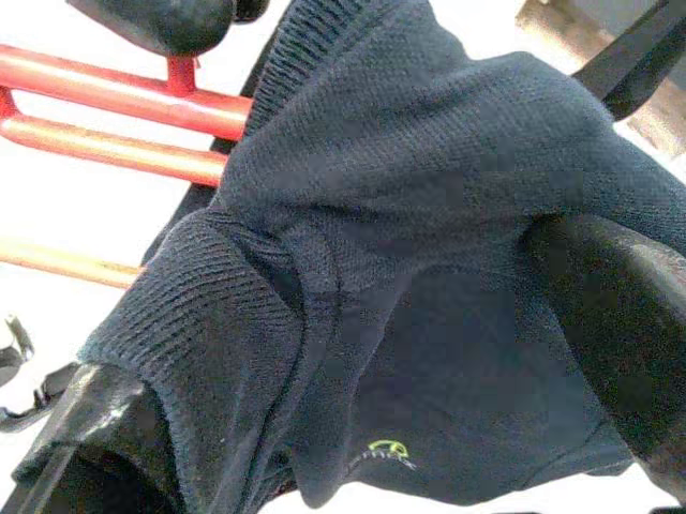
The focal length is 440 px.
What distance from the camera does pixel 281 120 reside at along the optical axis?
0.072 m

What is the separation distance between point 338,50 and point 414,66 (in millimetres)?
13

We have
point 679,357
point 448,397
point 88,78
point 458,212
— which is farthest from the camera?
point 448,397

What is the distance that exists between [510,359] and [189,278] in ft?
0.309

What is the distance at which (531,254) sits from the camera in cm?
9.7

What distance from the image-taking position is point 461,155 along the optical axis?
2.86 inches

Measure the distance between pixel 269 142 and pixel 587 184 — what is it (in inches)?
2.42

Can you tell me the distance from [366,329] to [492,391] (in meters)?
0.056

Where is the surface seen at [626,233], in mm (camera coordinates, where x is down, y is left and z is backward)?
(-3, -50, -76)

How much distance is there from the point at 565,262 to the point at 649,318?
24 mm

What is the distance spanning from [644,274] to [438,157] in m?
0.036

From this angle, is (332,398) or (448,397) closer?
(332,398)

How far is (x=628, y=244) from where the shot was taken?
7.2 cm

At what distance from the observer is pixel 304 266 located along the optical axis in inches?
3.32

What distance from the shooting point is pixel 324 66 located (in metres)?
0.070

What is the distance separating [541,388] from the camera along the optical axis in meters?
0.128

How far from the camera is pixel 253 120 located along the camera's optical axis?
0.075 m

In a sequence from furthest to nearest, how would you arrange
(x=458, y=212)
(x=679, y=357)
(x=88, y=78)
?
(x=88, y=78), (x=458, y=212), (x=679, y=357)

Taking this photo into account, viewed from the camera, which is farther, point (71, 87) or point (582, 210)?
point (71, 87)

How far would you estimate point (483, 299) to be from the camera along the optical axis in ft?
0.362

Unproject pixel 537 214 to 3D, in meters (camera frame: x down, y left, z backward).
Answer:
(-0.007, -0.040, -0.088)

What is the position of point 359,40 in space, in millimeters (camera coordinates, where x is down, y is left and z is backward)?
(-34, -3, -69)
